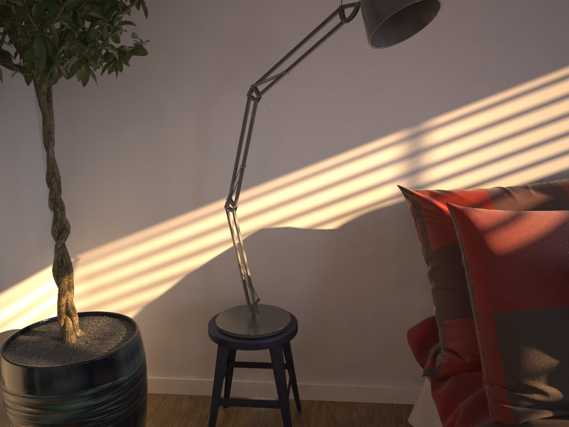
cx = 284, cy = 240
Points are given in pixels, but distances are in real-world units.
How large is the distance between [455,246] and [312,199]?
60cm

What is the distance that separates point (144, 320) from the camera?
218cm

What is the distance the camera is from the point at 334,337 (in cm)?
211

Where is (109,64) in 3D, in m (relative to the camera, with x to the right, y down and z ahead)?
(-0.51, -0.51, 1.43)

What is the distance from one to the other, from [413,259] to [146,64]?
1.30 m

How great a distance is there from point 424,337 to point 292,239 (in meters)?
0.64

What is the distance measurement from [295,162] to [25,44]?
1004mm

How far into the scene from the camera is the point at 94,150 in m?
2.00

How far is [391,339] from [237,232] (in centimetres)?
83

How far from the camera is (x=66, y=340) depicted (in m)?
1.55

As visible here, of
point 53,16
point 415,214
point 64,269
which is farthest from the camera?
point 415,214

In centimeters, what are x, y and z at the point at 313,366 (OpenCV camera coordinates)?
(13, 55, 216)

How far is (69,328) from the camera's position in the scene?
156 centimetres

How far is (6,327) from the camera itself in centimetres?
182

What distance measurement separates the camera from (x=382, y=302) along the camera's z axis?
206 cm

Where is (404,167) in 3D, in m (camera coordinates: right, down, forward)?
(0.47, -0.28, 1.91)

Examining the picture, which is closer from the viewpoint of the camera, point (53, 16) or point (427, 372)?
point (53, 16)

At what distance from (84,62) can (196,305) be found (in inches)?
44.1

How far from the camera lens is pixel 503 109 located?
1.82 m

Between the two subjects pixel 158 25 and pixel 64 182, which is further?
pixel 64 182

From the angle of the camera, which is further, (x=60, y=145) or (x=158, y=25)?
(x=60, y=145)

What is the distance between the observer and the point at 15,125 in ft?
6.07

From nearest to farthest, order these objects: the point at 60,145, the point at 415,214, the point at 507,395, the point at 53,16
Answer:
1. the point at 53,16
2. the point at 507,395
3. the point at 415,214
4. the point at 60,145
